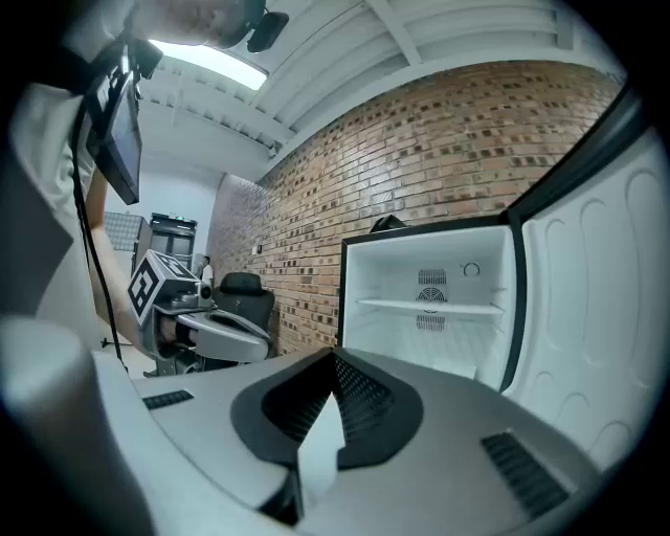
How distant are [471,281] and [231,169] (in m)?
2.52

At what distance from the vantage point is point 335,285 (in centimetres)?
90.2

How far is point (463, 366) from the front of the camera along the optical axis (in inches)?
13.27

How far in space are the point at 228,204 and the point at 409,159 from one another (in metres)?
3.81

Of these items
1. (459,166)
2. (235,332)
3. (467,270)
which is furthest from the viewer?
(459,166)

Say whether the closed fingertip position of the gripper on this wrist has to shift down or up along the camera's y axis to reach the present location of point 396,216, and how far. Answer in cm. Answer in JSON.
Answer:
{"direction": "up", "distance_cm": 29.6}

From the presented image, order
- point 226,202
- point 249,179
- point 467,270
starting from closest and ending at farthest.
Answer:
point 467,270 → point 249,179 → point 226,202

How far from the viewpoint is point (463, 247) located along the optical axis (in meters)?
0.31

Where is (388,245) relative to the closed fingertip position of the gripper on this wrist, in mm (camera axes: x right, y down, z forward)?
(146, -107, 274)

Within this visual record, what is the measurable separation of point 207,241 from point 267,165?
516.0 centimetres

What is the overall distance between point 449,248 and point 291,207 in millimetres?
1236

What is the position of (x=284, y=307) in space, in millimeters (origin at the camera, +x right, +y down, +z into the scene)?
(-403, 329, 1218)

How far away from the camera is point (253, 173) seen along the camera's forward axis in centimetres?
176.5

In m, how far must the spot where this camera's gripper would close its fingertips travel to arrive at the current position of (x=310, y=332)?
0.98

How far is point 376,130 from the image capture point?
79.3 cm

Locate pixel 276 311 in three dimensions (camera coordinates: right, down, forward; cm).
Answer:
(-49.5, 38.9, 129.1)

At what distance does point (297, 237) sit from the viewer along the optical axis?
1.18 metres

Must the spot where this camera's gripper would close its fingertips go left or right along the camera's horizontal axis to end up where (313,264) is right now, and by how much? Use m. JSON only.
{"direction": "left", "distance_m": 0.128}

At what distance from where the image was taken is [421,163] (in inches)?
24.62

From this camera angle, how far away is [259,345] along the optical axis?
13.9cm

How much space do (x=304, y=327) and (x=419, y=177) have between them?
3.696 feet

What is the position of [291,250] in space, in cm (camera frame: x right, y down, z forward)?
(-33.5, -12.8, 121.3)

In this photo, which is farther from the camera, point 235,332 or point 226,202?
point 226,202

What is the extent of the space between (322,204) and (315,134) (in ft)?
2.72

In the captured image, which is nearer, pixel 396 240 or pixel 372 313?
pixel 396 240

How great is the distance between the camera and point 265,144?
1.70 m
